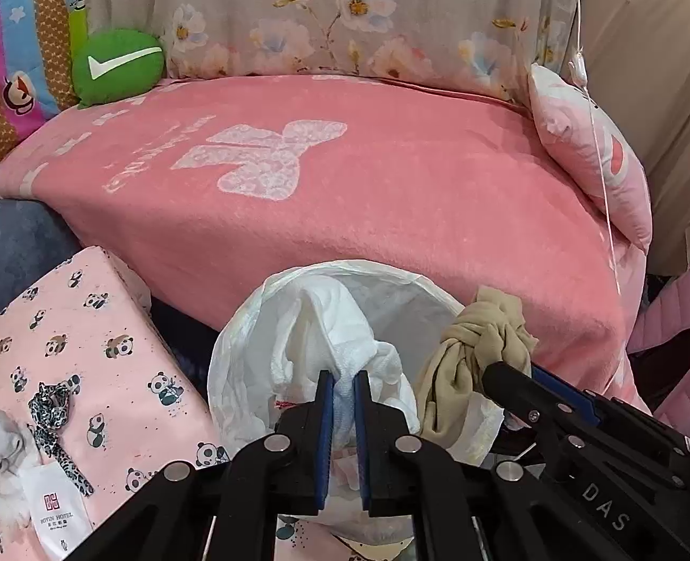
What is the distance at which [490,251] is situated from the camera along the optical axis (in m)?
0.343

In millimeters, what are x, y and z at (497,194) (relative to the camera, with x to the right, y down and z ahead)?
(217, -126, 422)

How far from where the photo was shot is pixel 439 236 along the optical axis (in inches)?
13.81

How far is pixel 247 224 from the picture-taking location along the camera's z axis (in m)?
0.357

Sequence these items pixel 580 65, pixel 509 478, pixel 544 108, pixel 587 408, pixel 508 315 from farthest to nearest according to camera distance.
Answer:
pixel 544 108 → pixel 580 65 → pixel 508 315 → pixel 587 408 → pixel 509 478

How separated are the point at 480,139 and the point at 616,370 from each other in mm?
463

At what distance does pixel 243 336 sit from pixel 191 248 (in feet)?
0.632

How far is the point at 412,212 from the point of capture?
37.5 cm

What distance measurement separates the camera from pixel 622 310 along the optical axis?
1.051 feet

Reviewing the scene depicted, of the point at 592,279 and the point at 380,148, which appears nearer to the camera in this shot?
the point at 592,279

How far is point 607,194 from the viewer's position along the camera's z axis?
1.521 feet

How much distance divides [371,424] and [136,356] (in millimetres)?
276

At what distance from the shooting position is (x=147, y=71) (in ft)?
2.589

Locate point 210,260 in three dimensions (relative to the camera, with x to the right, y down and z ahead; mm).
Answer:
(-175, -27, 403)

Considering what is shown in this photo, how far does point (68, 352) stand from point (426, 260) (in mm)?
401

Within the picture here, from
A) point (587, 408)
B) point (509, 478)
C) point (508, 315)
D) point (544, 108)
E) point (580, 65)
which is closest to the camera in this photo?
point (509, 478)

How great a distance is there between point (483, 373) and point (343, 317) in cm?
7.2

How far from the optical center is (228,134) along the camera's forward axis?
1.640 feet

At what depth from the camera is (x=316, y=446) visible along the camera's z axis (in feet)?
0.253

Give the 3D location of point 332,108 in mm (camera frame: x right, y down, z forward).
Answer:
(-25, -349, 600)

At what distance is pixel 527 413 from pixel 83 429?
0.334 meters

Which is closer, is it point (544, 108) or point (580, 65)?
point (580, 65)

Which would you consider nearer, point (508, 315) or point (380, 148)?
point (508, 315)
